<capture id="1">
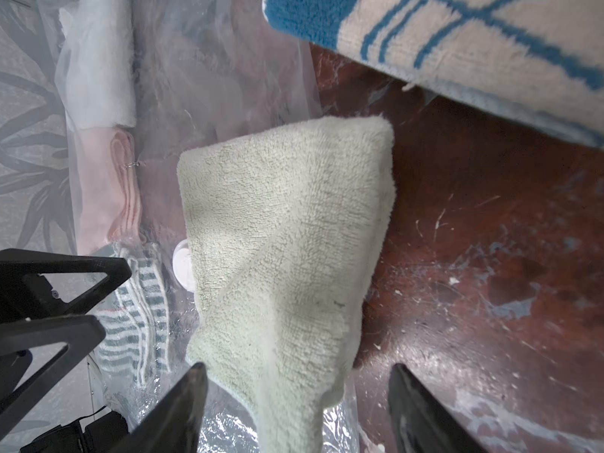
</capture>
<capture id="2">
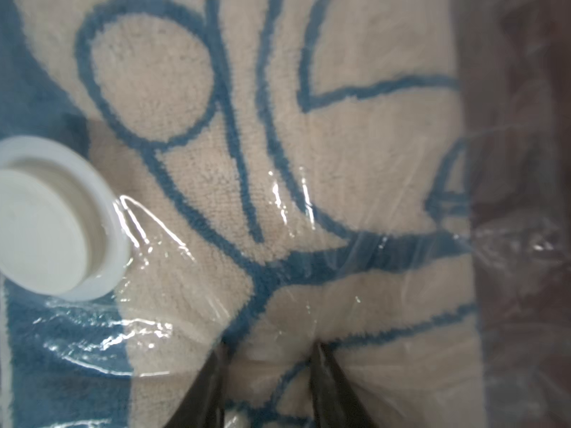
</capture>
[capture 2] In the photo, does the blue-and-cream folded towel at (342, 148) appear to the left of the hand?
Nope
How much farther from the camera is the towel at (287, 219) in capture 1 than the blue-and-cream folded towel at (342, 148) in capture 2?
6.7 centimeters
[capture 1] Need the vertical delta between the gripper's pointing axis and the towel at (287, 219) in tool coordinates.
Up 2.6 centimeters
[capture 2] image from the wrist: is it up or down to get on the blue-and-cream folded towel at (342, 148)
Up
